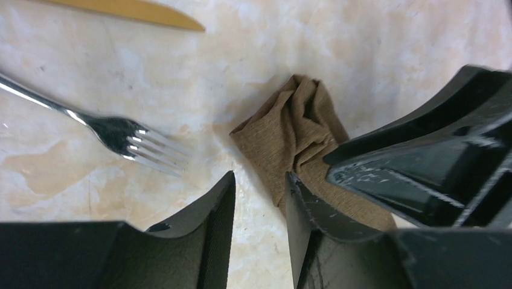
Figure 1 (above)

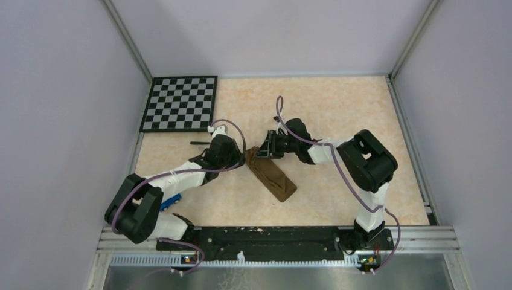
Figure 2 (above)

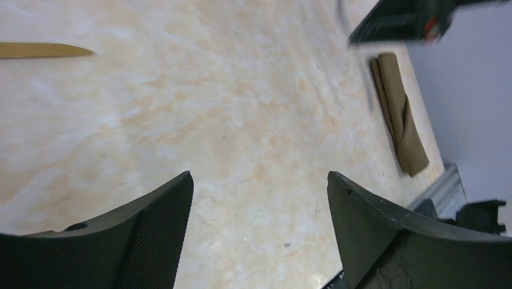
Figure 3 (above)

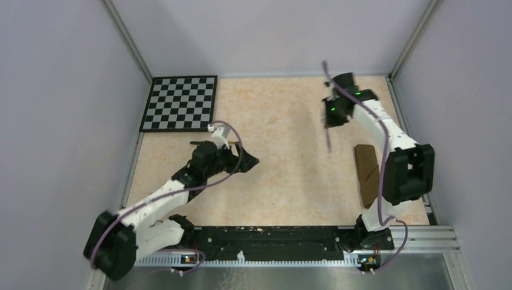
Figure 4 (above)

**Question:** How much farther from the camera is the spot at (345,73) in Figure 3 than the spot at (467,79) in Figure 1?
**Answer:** 292 mm

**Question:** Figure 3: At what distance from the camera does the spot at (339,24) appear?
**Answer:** 482 mm

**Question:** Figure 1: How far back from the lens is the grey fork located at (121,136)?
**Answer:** 162 mm

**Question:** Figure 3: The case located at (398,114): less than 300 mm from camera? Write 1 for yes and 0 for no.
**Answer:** 0

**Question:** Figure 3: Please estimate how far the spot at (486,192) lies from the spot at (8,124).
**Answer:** 916 mm

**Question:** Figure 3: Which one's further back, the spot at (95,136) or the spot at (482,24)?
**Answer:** The spot at (482,24)

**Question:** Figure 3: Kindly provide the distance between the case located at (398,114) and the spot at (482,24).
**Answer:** 316 mm

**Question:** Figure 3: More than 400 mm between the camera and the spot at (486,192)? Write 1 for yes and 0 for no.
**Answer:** 1

